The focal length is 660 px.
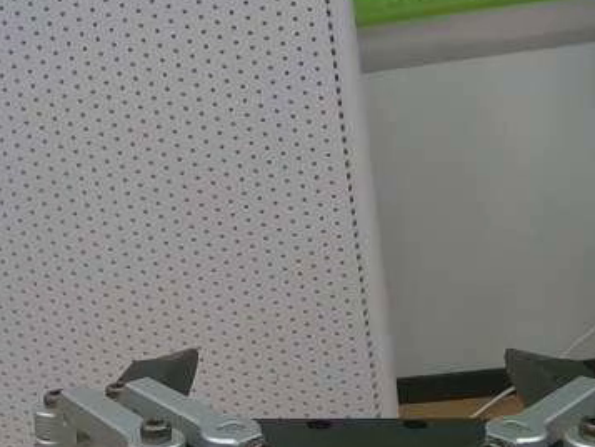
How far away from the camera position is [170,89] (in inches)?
29.01

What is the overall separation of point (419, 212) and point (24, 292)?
2.443ft

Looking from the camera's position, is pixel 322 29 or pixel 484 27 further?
pixel 484 27

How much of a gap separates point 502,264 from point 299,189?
0.68m

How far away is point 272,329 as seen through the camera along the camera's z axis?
0.80m

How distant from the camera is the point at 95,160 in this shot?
765 mm

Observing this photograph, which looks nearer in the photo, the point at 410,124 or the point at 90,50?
the point at 90,50

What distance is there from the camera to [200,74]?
0.73m

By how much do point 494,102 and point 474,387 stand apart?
0.58m

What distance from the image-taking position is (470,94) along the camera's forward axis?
1.21 m

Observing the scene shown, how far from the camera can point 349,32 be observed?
0.71m

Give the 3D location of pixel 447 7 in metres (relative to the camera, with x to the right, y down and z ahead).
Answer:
(0.274, -0.394, 1.179)

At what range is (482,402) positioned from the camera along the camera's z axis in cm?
131.9

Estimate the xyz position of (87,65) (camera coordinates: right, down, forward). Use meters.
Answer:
(-0.235, -0.177, 0.738)

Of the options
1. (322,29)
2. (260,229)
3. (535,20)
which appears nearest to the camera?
(322,29)

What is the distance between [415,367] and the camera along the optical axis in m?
1.36

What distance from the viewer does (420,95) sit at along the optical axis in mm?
1222

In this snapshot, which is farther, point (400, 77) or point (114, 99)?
point (400, 77)

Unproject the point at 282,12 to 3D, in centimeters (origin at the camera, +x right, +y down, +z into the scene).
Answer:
(-1.6, -22.8, 70.6)

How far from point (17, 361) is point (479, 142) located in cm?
86.7

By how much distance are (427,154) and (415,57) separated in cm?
18.3

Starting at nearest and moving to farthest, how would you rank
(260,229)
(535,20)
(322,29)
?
1. (322,29)
2. (260,229)
3. (535,20)

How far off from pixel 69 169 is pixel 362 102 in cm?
34.8
